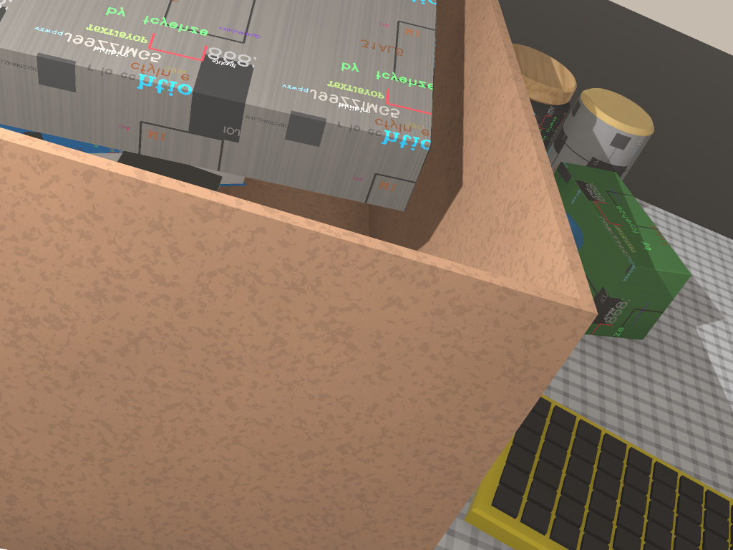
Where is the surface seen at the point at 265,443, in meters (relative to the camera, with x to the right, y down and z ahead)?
(-0.041, 0.069, 0.365)

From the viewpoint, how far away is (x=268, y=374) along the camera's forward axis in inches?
13.42

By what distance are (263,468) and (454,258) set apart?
0.545 feet

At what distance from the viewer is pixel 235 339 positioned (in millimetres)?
330

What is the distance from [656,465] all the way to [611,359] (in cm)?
12.3

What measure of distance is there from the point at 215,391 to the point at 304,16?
24.4 cm

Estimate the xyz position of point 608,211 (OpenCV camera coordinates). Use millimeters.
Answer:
(197, -52, 724)

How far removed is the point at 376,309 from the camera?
0.321 metres

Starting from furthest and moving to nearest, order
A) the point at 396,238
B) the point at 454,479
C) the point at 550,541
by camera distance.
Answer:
1. the point at 396,238
2. the point at 550,541
3. the point at 454,479

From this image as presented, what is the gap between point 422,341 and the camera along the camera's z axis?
330 millimetres

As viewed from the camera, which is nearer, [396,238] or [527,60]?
[396,238]

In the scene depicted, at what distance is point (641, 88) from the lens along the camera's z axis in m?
4.070

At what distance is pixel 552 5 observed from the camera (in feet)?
14.968

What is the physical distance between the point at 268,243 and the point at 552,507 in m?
0.308

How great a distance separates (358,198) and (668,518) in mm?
283

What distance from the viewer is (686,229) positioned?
927 millimetres

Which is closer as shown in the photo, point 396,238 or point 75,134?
point 75,134

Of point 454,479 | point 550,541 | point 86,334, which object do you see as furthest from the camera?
point 550,541

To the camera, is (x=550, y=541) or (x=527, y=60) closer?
(x=550, y=541)

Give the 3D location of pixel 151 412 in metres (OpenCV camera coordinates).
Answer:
(-0.085, 0.054, 0.353)

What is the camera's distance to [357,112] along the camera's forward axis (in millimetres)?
460

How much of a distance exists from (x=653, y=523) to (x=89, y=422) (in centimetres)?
36.0

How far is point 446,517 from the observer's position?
0.397 metres
